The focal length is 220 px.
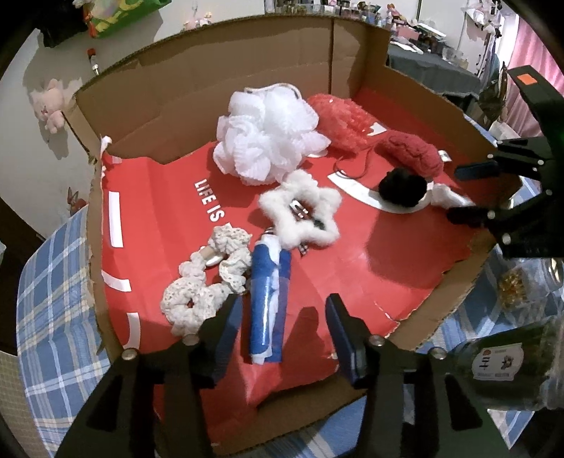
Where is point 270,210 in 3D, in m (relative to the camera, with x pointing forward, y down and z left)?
(0.155, -0.013, 0.008)

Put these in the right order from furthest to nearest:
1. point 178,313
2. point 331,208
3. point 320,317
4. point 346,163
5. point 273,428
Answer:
point 346,163 → point 331,208 → point 320,317 → point 178,313 → point 273,428

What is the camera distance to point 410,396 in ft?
0.326

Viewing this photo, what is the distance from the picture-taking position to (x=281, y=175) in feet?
0.541

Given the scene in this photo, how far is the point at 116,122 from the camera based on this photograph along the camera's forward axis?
14.6 centimetres

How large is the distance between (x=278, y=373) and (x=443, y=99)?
314mm

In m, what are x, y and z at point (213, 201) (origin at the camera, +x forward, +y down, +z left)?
(0.187, -0.025, 0.061)

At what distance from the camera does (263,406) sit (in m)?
0.098

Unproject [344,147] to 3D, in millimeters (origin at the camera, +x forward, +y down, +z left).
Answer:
(201, -82, -61)

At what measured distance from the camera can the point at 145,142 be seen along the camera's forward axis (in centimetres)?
18.3

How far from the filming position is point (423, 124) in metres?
0.214

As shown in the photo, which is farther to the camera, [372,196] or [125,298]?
[372,196]

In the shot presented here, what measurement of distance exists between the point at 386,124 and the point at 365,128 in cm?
9.4

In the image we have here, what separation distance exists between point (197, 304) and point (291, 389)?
0.075 meters

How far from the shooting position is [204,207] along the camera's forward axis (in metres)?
0.185

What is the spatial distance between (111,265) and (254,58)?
0.226 metres

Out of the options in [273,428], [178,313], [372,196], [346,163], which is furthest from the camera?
[346,163]

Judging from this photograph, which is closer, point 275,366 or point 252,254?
point 275,366

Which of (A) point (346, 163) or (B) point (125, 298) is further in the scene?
(A) point (346, 163)

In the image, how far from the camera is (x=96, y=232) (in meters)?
0.103

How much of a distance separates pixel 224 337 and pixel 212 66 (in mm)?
225

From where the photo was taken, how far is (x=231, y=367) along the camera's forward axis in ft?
0.372

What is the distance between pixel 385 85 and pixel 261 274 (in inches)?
11.66
